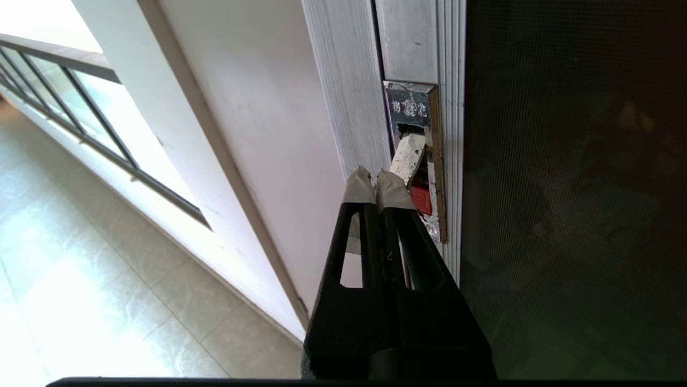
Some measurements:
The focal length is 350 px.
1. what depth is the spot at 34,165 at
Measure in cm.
379.5 cm.
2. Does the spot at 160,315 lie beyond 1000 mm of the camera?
Yes.
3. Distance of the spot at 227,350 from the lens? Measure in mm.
1690 mm.
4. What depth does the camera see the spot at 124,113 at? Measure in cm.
150.4 cm.
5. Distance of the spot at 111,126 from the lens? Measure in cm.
184.7 cm.
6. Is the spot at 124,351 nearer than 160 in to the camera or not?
Yes.
